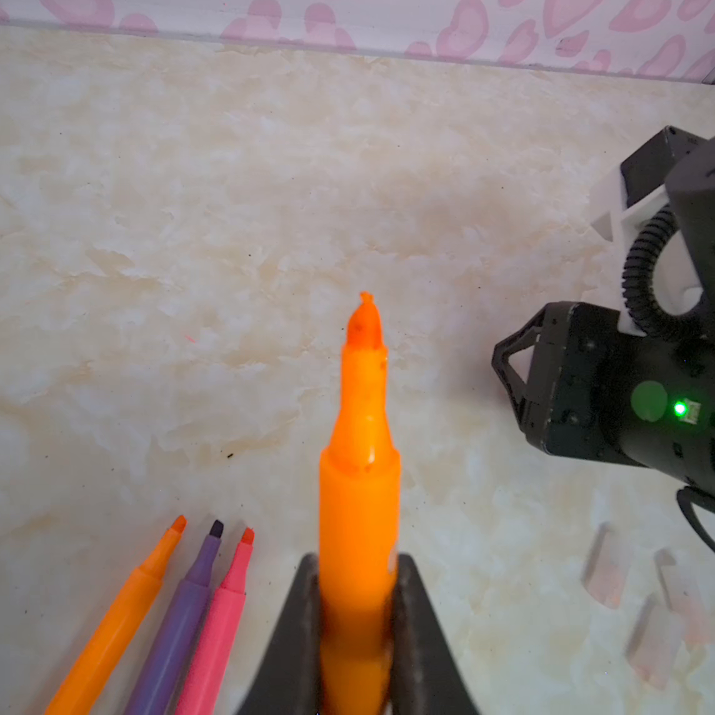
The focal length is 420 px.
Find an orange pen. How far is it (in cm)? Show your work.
Location: (359, 460)
Opposite edges: (320, 503), (399, 504)
Apparent span = sqrt((399 - 320)**2 + (504 - 503)**2) = 79 px
Actual span ~ 1.3 cm
Depth = focal length * actual span / apparent span = 420 * 1.3 / 79 = 6.9 cm
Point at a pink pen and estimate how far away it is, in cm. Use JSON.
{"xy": [205, 674], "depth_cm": 17.8}
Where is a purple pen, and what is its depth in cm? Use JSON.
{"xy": [172, 640], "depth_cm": 18.1}
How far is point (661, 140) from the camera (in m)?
0.19
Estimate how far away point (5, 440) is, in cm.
21.3
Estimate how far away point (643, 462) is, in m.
0.18
